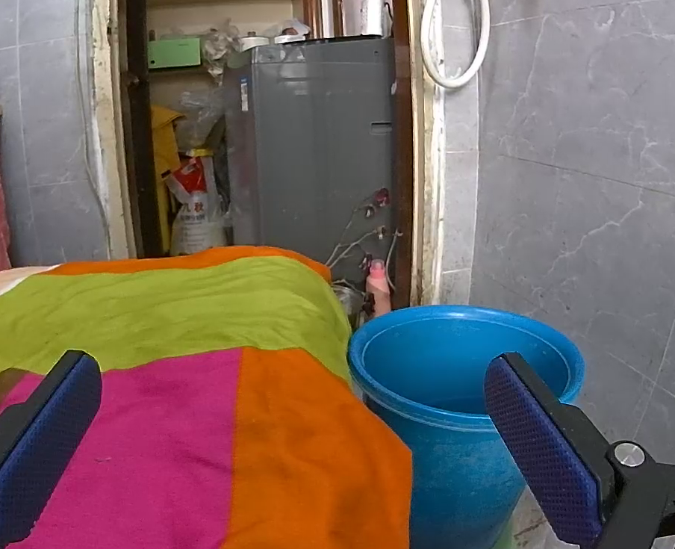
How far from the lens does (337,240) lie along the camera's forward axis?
1435mm

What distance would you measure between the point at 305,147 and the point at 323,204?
18.3 centimetres

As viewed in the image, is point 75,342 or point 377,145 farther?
point 377,145

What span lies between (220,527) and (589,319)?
2.564ft

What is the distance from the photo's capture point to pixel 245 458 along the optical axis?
0.780ft

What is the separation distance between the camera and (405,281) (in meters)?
1.222

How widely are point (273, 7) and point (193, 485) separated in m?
2.297

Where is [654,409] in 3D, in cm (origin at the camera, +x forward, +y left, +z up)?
(61.8, -54.0, -24.3)

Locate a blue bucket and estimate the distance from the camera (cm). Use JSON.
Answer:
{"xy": [449, 441], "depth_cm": 39.6}

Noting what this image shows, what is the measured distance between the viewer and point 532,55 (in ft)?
2.596

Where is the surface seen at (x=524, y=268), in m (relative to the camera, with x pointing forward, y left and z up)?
(0.957, -0.414, 0.005)

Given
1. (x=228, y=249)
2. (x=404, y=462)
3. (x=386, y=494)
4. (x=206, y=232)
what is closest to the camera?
(x=386, y=494)

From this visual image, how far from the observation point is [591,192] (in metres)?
0.727

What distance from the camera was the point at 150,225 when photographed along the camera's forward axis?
168.8 centimetres

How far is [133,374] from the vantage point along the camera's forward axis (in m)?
0.294

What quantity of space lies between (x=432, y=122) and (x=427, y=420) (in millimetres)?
796

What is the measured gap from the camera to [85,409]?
96 mm

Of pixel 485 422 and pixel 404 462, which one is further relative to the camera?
pixel 485 422
